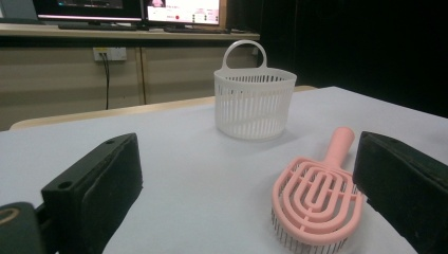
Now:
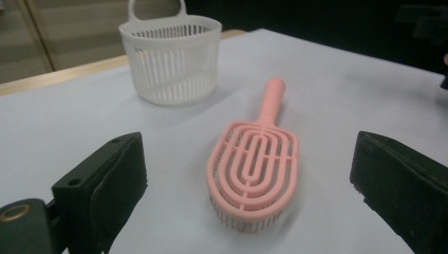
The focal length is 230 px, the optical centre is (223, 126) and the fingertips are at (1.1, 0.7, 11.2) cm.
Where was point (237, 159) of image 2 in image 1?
[301, 187]
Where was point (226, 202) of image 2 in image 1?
[288, 220]
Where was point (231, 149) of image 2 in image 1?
[297, 179]
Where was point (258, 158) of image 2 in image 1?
[322, 190]
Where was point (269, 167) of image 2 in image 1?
[333, 200]
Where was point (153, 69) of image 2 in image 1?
[234, 106]
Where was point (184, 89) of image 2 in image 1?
[257, 127]
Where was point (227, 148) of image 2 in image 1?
[293, 177]
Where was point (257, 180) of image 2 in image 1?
[319, 208]
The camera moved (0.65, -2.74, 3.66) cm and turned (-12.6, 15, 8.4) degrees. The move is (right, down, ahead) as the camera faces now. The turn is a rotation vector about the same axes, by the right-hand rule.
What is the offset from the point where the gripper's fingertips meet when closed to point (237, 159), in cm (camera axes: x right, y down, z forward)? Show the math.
Same point in image 1: (301, 187)
Lens distortion: small
Corrected for the turn = (301, 187) rotated by (12.6, -15, -8.4) degrees = (241, 126)
Shift in y = 126 - 159 = -33 px
Pixels from centre = 126 - 126 = 0 px
Depth = (focal length × move down - pixels from centre × move ahead) / shift = (230 × (-2.74) - 0 × 3.66) / (-33) = (-630.2 - 0) / (-33) = -630.2 / (-33) = 19.1 cm
Right of the camera = (x - centre x) × depth / focal length = (237 - 223) × 19.1 / 230 = 1.2 cm
Down from the camera = (y - centre y) × depth / focal length = (159 - 126) × 19.1 / 230 = 2.7 cm
Offset = (right, down, depth) - fingertips = (1.2, 2.7, 19.1) - (1.1, 0.7, 11.2) = (0.1, 2.0, 7.9) cm
Would the fingertips close on that exact spot? no
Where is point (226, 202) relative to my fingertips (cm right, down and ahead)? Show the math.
Same point in image 1: (288, 220)
Lens distortion: small
Corrected for the turn = (288, 220) rotated by (12.6, -15, -8.4) degrees = (232, 157)
Shift in y = 157 - 202 = -45 px
Pixels from centre = 157 - 126 = 31 px
Depth = (focal length × move down - pixels from centre × move ahead) / shift = (230 × (-2.74) - 31 × 3.66) / (-45) = (-630.2 - 113.46) / (-45) = -743.66 / (-45) = 16.5 cm
Right of the camera = (x - centre x) × depth / focal length = (226 - 223) × 16.5 / 230 = 0.2 cm
Down from the camera = (y - centre y) × depth / focal length = (202 - 126) × 16.5 / 230 = 5.5 cm
Offset = (right, down, depth) - fingertips = (0.2, 5.5, 16.5) - (1.1, 0.7, 11.2) = (-0.9, 4.8, 5.3) cm
Would the fingertips close on that exact spot? no
